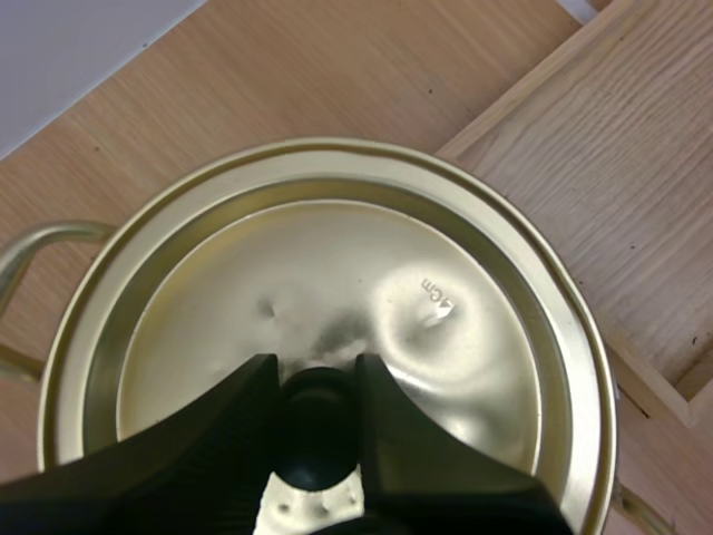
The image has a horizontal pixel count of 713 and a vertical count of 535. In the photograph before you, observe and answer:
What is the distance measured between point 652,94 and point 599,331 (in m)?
0.145

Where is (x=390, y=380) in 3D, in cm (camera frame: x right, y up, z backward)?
(0.6, -2.8, -10.3)

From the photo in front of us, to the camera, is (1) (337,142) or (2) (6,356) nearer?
(1) (337,142)

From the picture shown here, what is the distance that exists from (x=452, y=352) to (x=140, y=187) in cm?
16.5

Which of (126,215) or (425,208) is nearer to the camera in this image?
(425,208)

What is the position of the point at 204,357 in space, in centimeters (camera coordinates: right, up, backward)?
(-4.8, -2.8, -12.9)

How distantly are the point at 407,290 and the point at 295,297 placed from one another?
3.4 cm

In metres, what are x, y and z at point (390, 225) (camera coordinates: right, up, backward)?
(0.008, 0.012, -0.135)

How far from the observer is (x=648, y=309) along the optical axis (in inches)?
7.72

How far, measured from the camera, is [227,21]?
0.698 ft

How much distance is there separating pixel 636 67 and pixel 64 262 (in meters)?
0.287

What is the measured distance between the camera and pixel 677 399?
0.191 m

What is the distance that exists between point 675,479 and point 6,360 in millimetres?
311

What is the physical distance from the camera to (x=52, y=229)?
0.199 meters

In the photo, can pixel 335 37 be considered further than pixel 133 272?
Yes

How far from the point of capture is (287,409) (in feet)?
0.358

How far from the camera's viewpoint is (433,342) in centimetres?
13.0

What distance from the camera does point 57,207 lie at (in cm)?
20.2

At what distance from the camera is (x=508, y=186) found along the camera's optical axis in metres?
0.200

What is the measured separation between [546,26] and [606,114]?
56 mm

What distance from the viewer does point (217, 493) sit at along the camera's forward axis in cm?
8.0
